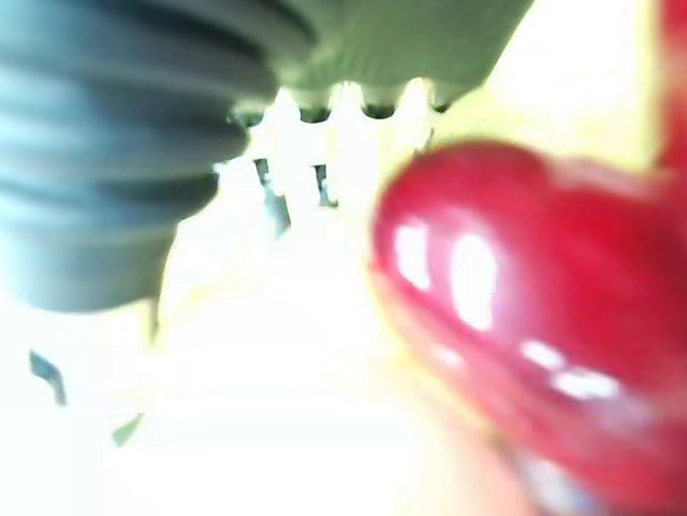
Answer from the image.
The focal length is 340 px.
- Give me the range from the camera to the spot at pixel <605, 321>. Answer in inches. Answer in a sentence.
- The range from the camera to the spot at pixel <605, 321> is 2.8 inches.
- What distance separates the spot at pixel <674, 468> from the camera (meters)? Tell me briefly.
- The spot at pixel <674, 468> sits 0.068 meters from the camera.
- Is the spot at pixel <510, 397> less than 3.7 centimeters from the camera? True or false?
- False
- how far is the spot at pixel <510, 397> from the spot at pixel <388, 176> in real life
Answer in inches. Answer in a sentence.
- In the real scene, the spot at pixel <388, 176> and the spot at pixel <510, 397> are separated by 3.3 inches, point to point.
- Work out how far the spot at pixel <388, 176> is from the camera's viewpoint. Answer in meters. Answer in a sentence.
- The spot at pixel <388, 176> is at a depth of 0.127 meters.
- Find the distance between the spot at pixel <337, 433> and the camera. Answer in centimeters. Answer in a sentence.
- The spot at pixel <337, 433> appears at a camera distance of 11.4 centimeters.
